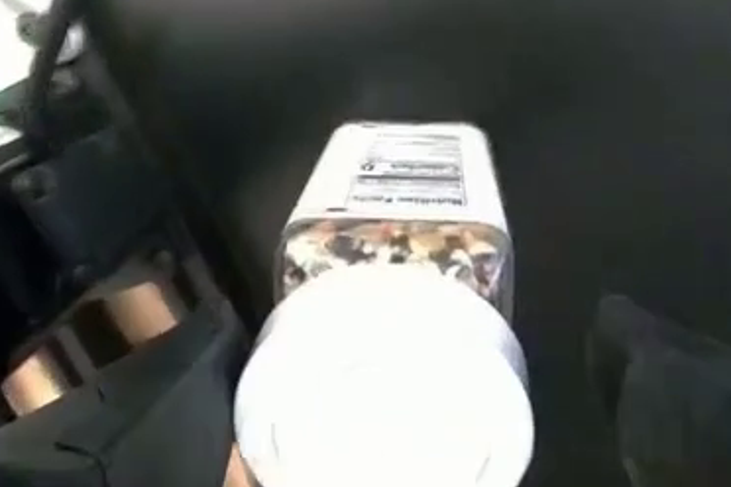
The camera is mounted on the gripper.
Lining my fingers up with the white cap at column 388, row 432 takes a sideways move of 0.6cm left.
